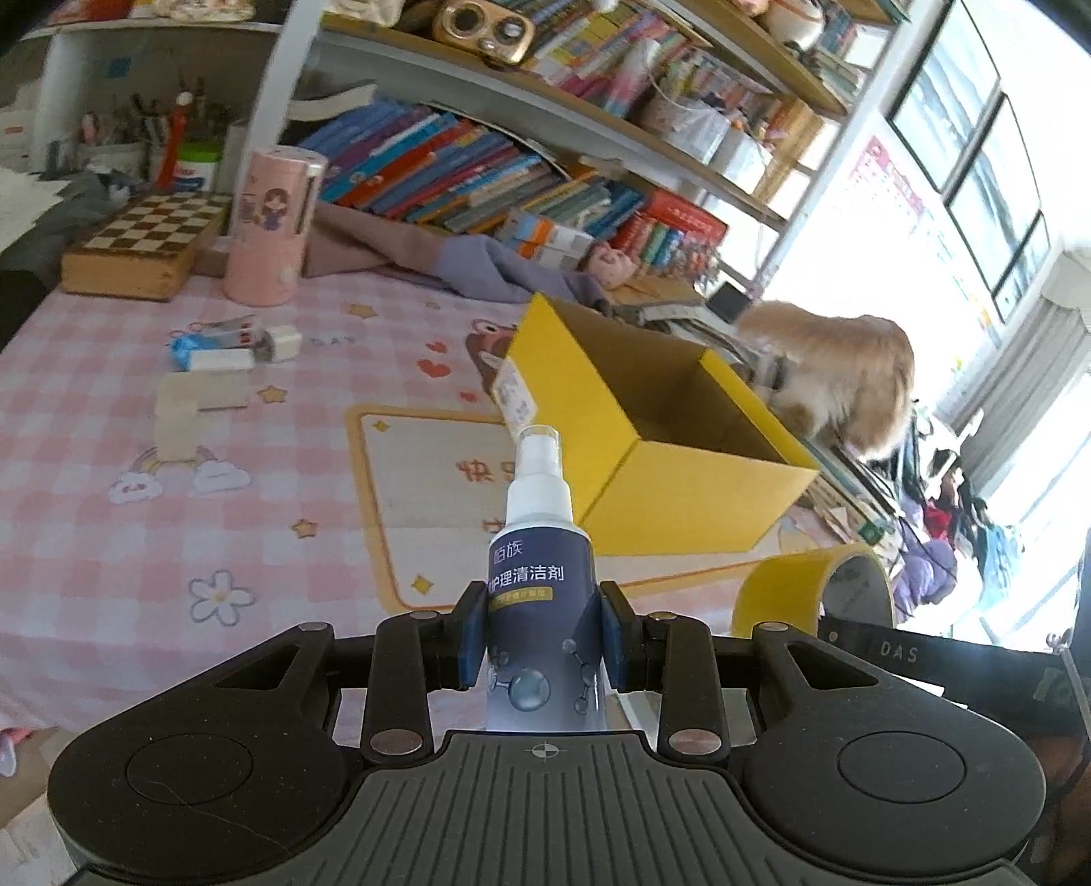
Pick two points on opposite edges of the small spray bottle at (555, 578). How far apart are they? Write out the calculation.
Physical size ≈ 2.7 cm
Opposite edges: (489, 578), (594, 578)
Size in the image = 594 − 489 = 105 px
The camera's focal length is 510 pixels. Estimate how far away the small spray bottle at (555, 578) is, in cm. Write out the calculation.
Depth = focal length × physical size ÷ size in the image = 510 × 2.7 ÷ 105 = 13.1 cm
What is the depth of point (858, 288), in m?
1.532
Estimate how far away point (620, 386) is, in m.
0.579
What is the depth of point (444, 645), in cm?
9.7
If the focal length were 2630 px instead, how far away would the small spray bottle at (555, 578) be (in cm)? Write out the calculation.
Depth = focal length × physical size ÷ size in the image = 2630 × 2.7 ÷ 105 = 67.6 cm
